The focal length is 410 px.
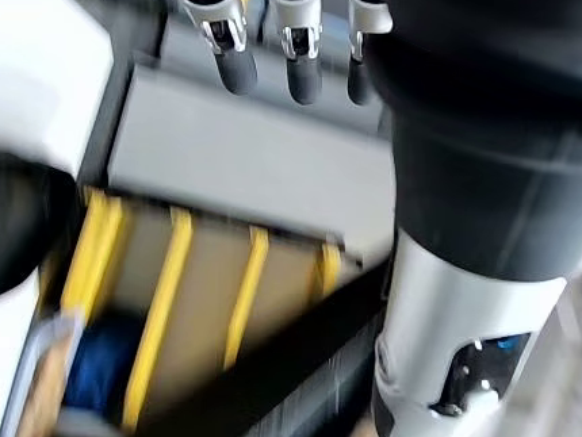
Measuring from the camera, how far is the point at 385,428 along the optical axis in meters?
0.08

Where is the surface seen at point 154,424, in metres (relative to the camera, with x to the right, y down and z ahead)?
(-0.028, 0.044, 0.096)

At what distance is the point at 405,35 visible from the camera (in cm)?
5.4

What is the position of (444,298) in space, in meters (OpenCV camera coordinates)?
(0.023, 0.012, 0.059)

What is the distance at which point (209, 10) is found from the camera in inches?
5.46

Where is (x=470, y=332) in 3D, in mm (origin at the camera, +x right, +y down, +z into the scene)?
(27, 18, 60)

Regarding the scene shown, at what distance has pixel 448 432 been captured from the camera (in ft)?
0.24

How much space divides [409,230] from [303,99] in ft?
0.49

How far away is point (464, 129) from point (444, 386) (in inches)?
1.78

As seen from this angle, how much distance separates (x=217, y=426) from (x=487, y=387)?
6.0cm

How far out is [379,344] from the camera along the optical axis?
80mm

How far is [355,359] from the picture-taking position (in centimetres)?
10.4

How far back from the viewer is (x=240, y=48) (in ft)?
0.55

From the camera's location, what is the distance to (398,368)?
7.2 centimetres

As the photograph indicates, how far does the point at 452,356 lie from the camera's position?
0.06 metres
